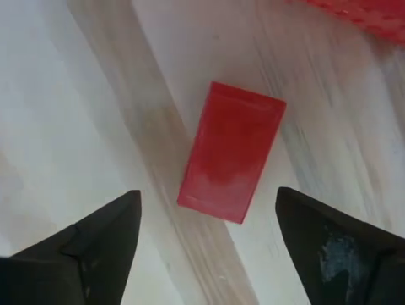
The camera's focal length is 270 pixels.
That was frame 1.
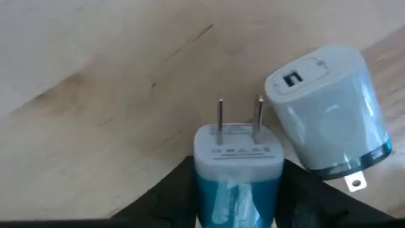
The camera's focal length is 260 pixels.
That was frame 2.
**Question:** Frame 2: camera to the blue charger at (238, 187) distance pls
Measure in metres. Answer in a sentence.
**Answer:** Measured from the camera, the blue charger at (238, 187) is 0.081 m away.

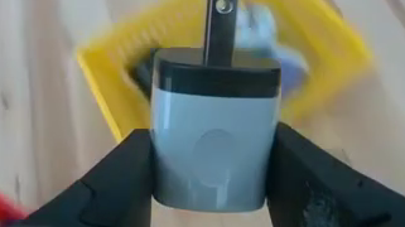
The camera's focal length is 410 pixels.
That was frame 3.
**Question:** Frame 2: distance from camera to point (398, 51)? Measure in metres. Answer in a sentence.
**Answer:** The estimated depth of point (398, 51) from the camera is 0.094 m.

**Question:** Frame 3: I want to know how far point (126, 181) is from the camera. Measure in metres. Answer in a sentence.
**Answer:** Point (126, 181) is at a depth of 0.074 m.

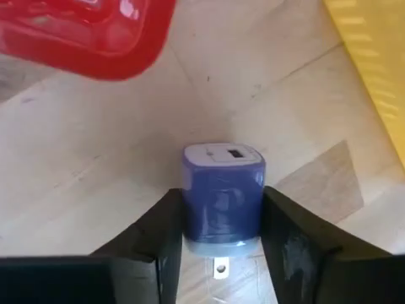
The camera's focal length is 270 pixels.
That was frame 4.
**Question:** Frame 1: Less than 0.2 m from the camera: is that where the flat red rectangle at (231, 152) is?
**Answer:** yes

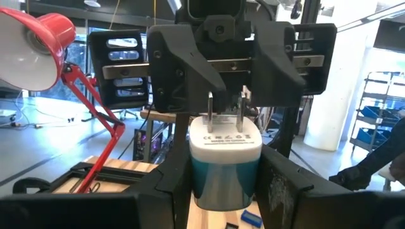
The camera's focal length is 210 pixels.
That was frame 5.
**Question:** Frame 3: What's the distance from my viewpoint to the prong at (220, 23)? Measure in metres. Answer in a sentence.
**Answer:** The photo places the prong at (220, 23) at a depth of 0.101 m.

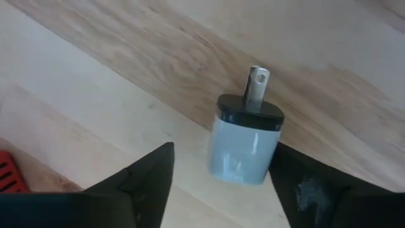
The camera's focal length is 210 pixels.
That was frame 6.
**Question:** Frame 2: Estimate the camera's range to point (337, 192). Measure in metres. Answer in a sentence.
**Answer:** The distance between the lens and point (337, 192) is 0.069 m.

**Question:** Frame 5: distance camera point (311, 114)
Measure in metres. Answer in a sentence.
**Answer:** Seen from the camera, point (311, 114) lies at a depth of 4.568 m.

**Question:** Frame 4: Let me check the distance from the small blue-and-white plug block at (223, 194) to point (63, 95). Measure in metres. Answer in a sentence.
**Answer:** The distance of the small blue-and-white plug block at (223, 194) from point (63, 95) is about 0.064 m.

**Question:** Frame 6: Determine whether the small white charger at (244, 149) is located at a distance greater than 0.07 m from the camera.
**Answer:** yes

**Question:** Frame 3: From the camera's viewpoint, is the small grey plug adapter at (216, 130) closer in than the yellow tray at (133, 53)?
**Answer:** yes

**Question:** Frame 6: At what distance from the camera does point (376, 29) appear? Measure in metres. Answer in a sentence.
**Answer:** The distance between the lens and point (376, 29) is 0.096 m.

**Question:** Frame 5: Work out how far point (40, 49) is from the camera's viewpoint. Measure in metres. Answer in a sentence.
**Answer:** Relative to the camera, point (40, 49) sits at a depth of 0.347 m.

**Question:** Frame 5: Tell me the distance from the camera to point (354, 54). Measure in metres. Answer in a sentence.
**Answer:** Seen from the camera, point (354, 54) lies at a depth of 3.885 m.

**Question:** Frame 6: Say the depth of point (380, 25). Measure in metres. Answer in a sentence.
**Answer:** The distance between the camera and point (380, 25) comes out to 0.096 m.

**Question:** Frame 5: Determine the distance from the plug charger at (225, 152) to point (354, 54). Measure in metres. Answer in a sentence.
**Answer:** Measured in 3D, the distance from the plug charger at (225, 152) to point (354, 54) is 4.917 m.

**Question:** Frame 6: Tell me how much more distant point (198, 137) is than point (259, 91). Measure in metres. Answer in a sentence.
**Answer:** From the camera, point (198, 137) is more distant than point (259, 91) by 0.021 m.

